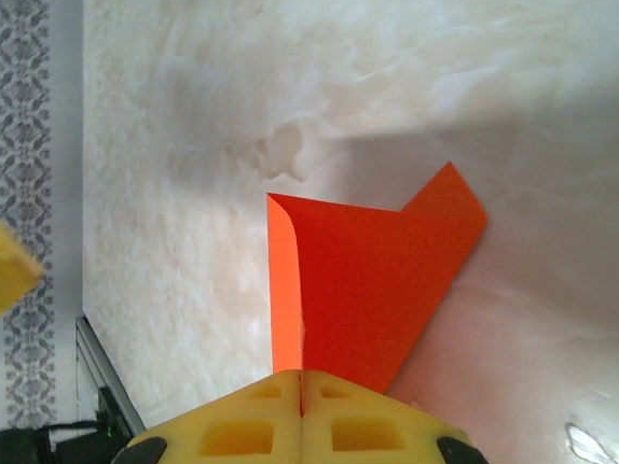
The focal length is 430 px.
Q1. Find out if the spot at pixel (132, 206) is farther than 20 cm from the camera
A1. Yes.

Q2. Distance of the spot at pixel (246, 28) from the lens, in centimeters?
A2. 22.7 cm.

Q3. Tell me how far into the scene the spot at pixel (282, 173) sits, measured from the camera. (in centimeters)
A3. 20.6 cm.

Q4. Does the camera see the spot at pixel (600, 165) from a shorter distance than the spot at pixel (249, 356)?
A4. Yes.

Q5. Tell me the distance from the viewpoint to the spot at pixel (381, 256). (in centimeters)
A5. 12.0 cm.

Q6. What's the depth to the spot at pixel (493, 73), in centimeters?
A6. 12.1 cm.

